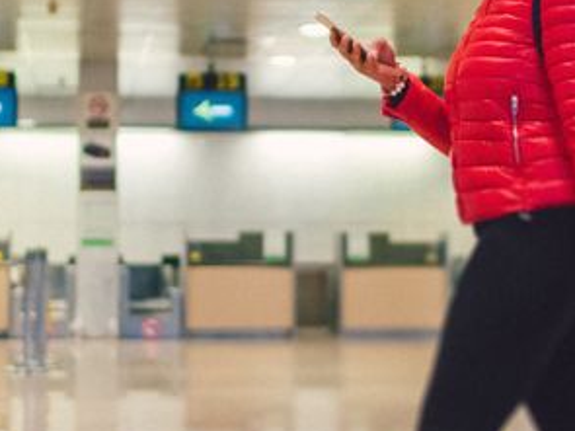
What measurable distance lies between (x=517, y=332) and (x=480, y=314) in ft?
0.24

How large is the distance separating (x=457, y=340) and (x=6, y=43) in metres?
16.5

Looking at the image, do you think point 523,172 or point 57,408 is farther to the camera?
point 57,408

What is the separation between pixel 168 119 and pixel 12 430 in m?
18.3

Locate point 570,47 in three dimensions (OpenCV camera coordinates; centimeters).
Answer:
(50, -30, 279)

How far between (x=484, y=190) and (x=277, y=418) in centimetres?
622

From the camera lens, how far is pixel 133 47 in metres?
19.1

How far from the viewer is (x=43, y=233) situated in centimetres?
2762

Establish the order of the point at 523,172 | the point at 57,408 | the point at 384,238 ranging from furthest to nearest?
the point at 384,238 → the point at 57,408 → the point at 523,172

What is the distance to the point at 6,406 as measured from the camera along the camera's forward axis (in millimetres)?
9878

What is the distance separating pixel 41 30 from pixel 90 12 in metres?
1.60

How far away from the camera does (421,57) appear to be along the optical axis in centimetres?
1915

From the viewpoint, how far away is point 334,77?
76.6 feet

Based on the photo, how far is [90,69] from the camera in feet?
66.1

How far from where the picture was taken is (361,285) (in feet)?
72.7

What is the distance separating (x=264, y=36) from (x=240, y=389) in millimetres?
7202

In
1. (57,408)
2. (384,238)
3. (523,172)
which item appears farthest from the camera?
(384,238)

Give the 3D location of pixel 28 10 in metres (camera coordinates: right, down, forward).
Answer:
(-2.60, -2.05, 16.08)

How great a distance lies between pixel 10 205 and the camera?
27590 mm

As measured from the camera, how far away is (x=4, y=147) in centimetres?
2768

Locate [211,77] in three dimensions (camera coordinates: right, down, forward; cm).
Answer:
(-92, -169, 1944)
